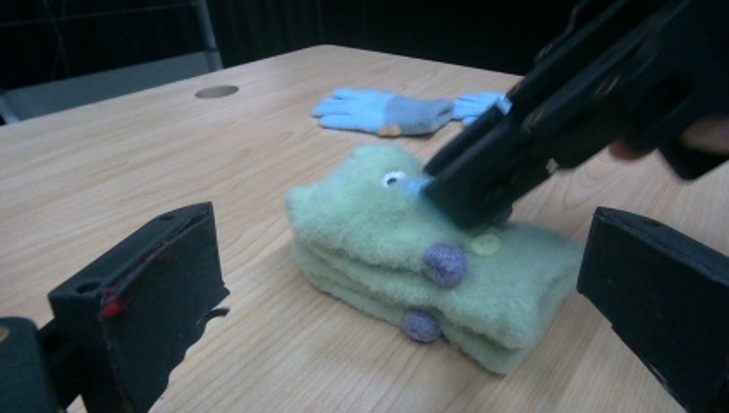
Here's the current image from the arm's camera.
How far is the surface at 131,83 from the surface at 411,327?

Approximately 164.4 cm.

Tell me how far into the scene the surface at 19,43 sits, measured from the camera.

Approximately 124.8 cm.

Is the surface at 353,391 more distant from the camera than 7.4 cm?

Yes.

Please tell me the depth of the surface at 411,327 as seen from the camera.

Approximately 14.5 cm.

